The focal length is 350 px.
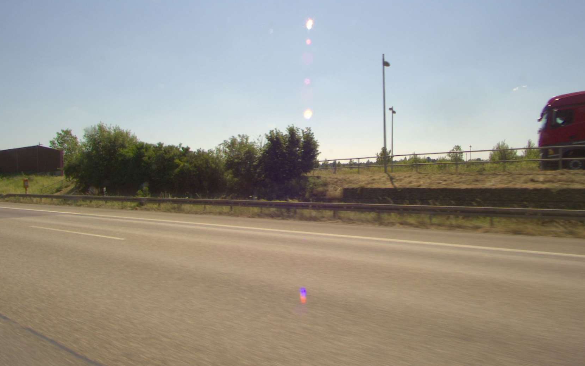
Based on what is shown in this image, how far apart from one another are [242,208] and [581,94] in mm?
16627

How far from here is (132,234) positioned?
10804 mm

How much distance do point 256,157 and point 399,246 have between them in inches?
571

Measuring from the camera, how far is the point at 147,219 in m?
15.3

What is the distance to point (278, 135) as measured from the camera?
21.2 m

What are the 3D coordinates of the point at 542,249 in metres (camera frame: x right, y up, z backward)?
(5.99, -1.53, -8.12)

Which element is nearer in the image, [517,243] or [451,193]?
[517,243]

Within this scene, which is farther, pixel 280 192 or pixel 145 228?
pixel 280 192

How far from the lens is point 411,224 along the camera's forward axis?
12374 millimetres

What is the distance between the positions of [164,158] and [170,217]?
37.2 feet

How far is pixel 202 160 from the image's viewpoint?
24.9 metres

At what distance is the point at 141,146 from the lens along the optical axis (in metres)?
28.2

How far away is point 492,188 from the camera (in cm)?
1393

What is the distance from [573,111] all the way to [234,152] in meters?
18.7

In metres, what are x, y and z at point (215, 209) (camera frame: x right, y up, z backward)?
(-4.14, -1.33, -18.67)

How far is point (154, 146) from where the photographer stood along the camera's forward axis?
26.7 m

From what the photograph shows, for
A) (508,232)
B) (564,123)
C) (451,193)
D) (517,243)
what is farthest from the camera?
(564,123)

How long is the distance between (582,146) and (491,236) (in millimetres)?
7119

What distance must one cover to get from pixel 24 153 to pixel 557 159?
199 feet

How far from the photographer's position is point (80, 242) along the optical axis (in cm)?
930

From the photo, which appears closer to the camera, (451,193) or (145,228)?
(145,228)

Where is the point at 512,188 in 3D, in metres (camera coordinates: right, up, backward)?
(8.79, -0.23, -13.54)

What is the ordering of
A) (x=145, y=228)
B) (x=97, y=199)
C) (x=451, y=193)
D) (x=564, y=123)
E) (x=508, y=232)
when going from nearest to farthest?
(x=508, y=232), (x=145, y=228), (x=451, y=193), (x=564, y=123), (x=97, y=199)
